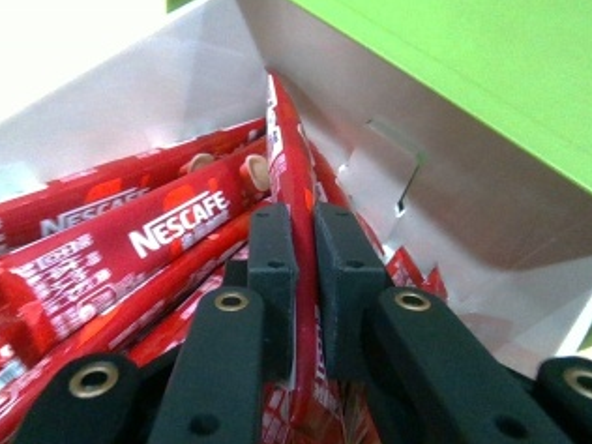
1. What is the distance between the camera and the white box at pixel 463,205, in centimetres? Don't guess: give "null" if it isn't shown.
I'd say 15.4 centimeters.
